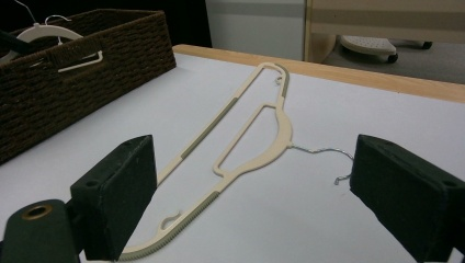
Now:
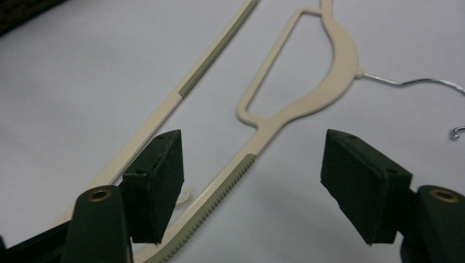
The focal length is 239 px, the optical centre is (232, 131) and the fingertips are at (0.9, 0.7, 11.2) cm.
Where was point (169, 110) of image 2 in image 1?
[173, 167]
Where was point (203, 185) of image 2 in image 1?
[186, 208]
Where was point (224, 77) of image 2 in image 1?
[209, 147]
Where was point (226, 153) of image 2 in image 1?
[202, 191]
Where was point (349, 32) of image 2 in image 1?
[291, 118]
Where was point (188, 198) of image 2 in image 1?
[177, 214]
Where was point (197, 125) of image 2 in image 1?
[189, 176]
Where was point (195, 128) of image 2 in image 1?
[187, 177]
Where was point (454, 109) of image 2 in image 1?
[343, 166]
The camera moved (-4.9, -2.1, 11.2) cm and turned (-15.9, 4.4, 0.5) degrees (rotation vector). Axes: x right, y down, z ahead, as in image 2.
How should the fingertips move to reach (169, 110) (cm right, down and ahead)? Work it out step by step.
Same point in image 1: (173, 167)
Lens distortion: small
Corrected for the turn = (173, 167) rotated by (15.9, -4.4, -0.5) degrees = (153, 101)
Parallax in x = 153 − 169 = -16 px
Pixels from centre = 153 − 232 = -79 px
Depth = (focal length × move right − pixels from centre × move ahead) ÷ parallax = (239 × (-4.9) − (-79) × 11.2) ÷ (-16) = (-1171.1 − (-884.8)) ÷ (-16) = -286.3 ÷ (-16) = 17.9 cm
Right of the camera = (x − centre x) × depth ÷ focal length = (169 − 232) × 17.9 ÷ 239 = -4.7 cm
Down from the camera = (y − centre y) × depth ÷ focal length = (110 − 131) × 17.9 ÷ 239 = -1.6 cm
From the fingertips = (right, down, depth) − fingertips = (-4.7, -1.6, 17.9) − (0.9, 0.7, 11.2) = (-5.6, -2.3, 6.7) cm
If I closed now, would that point be between the fingertips? no
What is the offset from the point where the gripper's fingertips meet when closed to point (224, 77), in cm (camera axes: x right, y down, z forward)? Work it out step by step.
Same point in image 1: (209, 147)
Lens distortion: small
Corrected for the turn = (209, 147) rotated by (15.9, -4.4, -0.5) degrees = (189, 80)
Parallax in x = 189 − 224 = -35 px
Pixels from centre = 189 − 232 = -43 px
Depth = (focal length × move right − pixels from centre × move ahead) ÷ parallax = (239 × (-4.9) − (-43) × 11.2) ÷ (-35) = (-1171.1 − (-481.6)) ÷ (-35) = -689.5 ÷ (-35) = 19.7 cm
Right of the camera = (x − centre x) × depth ÷ focal length = (224 − 232) × 19.7 ÷ 239 = -0.7 cm
Down from the camera = (y − centre y) × depth ÷ focal length = (77 − 131) × 19.7 ÷ 239 = -4.5 cm
From the fingertips = (right, down, depth) − fingertips = (-0.7, -4.5, 19.7) − (0.9, 0.7, 11.2) = (-1.6, -5.2, 8.5) cm
If I closed now, would that point be between the fingertips? no
